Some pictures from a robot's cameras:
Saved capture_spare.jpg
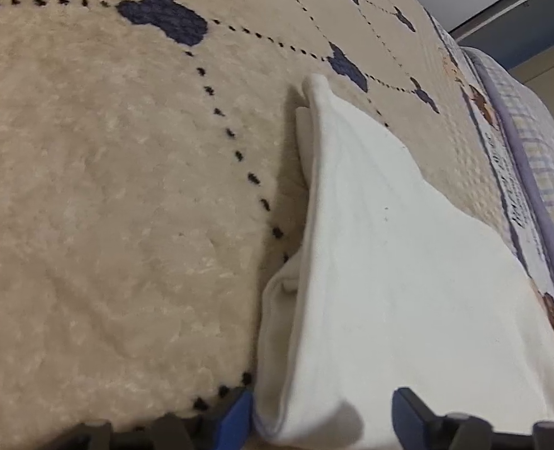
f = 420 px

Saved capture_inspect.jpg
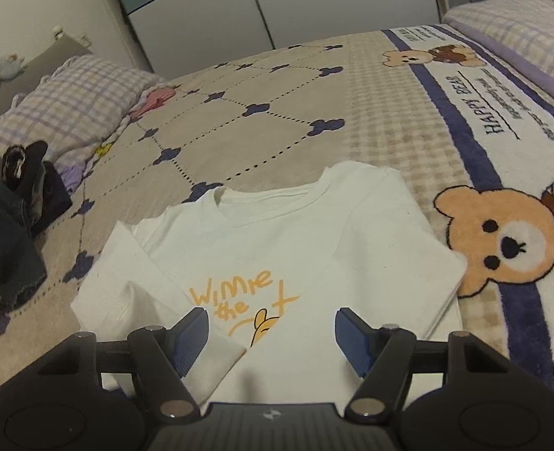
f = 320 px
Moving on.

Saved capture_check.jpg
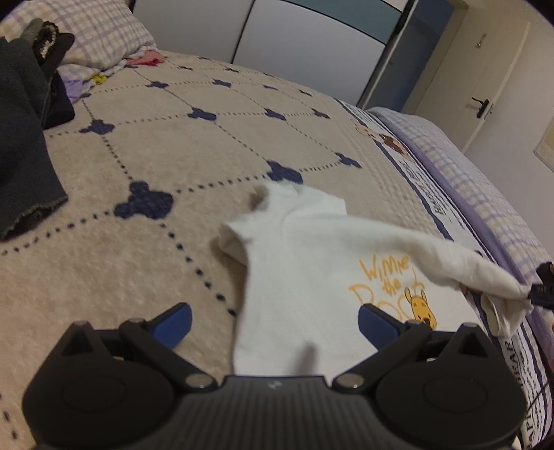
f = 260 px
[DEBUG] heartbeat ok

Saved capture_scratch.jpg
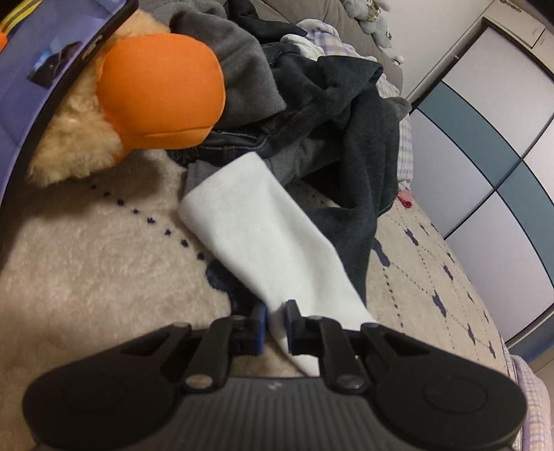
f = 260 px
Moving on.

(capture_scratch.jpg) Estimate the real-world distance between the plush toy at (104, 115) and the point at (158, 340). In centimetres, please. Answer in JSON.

{"estimate_cm": 10.1}

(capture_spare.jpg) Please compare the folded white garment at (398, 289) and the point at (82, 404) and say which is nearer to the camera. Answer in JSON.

{"estimate": "point at (82, 404)"}

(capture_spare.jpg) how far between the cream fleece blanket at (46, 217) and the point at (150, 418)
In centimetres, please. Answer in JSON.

{"estimate_cm": 7.8}

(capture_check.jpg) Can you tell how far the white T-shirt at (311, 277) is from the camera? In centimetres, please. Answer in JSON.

{"estimate_cm": 21.3}

